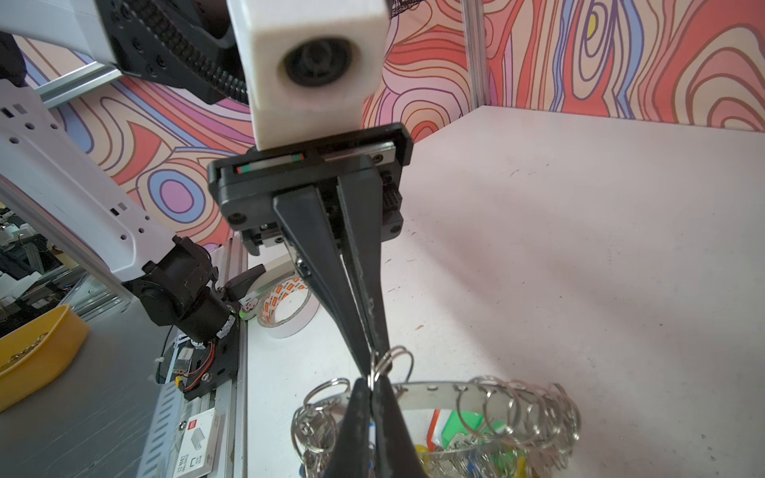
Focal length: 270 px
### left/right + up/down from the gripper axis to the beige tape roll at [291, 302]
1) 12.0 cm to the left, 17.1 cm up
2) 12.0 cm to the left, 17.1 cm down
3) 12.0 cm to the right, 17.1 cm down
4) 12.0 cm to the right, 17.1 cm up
2)

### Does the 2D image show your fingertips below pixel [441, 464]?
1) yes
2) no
2)

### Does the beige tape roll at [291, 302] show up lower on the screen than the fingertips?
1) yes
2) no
2)

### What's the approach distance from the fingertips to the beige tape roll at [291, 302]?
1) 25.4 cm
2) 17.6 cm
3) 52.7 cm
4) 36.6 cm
1)

